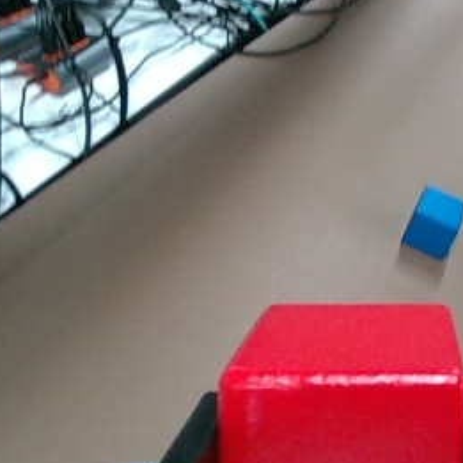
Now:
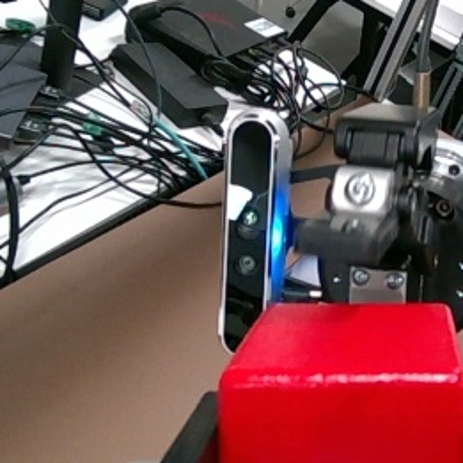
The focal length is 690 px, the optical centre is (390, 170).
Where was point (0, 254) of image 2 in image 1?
[114, 105]
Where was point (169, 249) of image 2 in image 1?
[252, 93]
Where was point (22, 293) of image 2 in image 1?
[137, 139]
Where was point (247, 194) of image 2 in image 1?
moved
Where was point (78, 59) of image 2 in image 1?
out of view
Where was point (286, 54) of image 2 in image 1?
out of view
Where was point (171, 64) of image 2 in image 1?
out of view
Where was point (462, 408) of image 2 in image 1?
on the gripper
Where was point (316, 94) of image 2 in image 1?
out of view
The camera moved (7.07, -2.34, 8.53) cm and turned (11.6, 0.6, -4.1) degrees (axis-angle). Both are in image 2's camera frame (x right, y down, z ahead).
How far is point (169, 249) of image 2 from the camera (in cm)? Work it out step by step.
Match in image 1: (252, 93)
Lens distortion: small
Without the rotation = (252, 93) rotated by (-11.6, -0.6, 4.1) degrees = (246, 223)
Shift in x = 246 − 169 = 77 px
Pixels from centre = 246 − 390 = -144 px
Depth = (focal length × move right − pixels from centre × move ahead) / shift = (690 × 7.07 − (-144) × 8.53) / 77 = (4878.3 − (-1228.32)) / 77 = 6106.62 / 77 = 79.3 cm
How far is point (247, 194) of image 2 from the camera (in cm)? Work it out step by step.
Match in image 1: it moved, so can't triangulate
Estimated depth ≈ 22.9 cm
